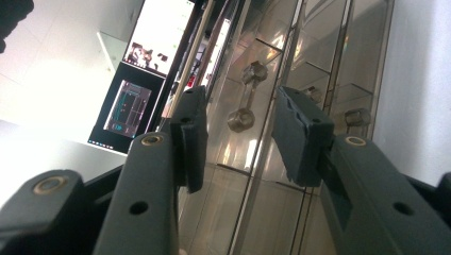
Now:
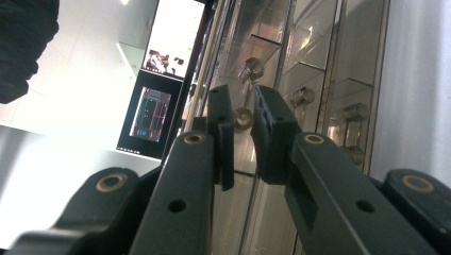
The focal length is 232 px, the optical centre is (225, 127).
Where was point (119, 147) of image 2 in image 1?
[91, 140]
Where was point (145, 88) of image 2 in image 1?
[124, 82]
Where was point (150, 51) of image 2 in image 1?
[133, 44]
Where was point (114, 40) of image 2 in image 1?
[94, 29]
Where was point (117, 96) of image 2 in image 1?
[93, 87]
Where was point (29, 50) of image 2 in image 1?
out of view
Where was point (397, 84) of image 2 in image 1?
[397, 93]
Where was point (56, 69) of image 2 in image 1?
[26, 52]
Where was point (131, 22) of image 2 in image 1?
[114, 13]
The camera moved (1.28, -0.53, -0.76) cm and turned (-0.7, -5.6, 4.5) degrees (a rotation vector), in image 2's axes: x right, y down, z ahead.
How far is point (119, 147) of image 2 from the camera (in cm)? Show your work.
Match in image 1: (91, 140)
Lens distortion: small
Corrected for the turn = (91, 140) rotated by (0.7, 5.6, -4.5) degrees = (121, 146)
Shift in x = 121 − 119 = 2 px, too small to triangulate
Depth ≈ 140.2 cm
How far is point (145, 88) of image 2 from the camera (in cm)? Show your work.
Match in image 1: (124, 82)
Lens distortion: small
Corrected for the turn = (124, 82) rotated by (0.7, 5.6, -4.5) degrees = (147, 88)
Shift in x = 147 − 145 = 2 px, too small to triangulate
Depth ≈ 143.3 cm
